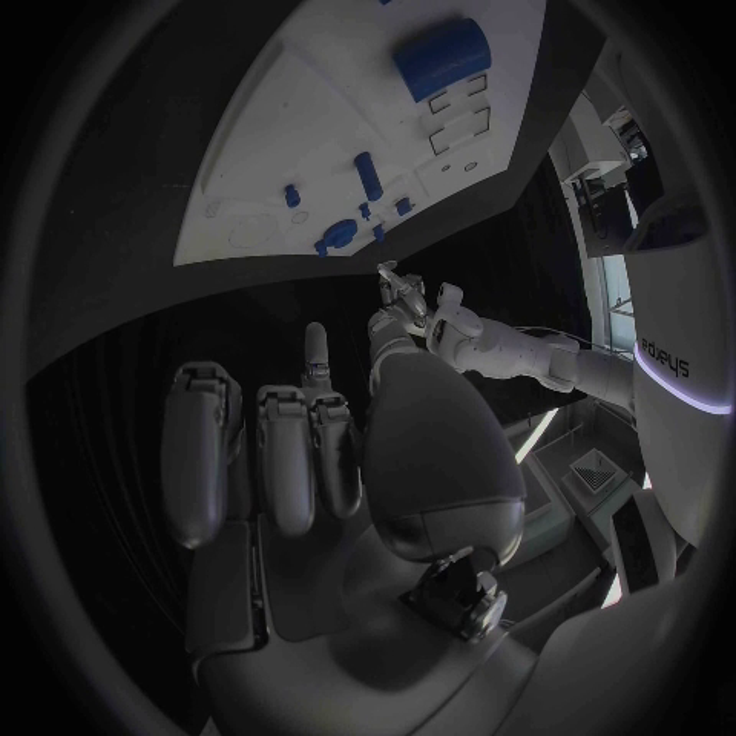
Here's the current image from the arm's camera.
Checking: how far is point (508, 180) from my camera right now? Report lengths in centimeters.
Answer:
32 centimeters
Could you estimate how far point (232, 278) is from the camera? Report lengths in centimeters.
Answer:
29 centimeters
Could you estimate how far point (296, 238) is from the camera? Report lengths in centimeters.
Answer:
29 centimeters
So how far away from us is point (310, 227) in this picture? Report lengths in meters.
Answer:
0.28 meters
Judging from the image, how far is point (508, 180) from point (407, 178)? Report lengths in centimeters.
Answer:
30 centimeters
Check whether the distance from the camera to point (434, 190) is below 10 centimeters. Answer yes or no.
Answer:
no
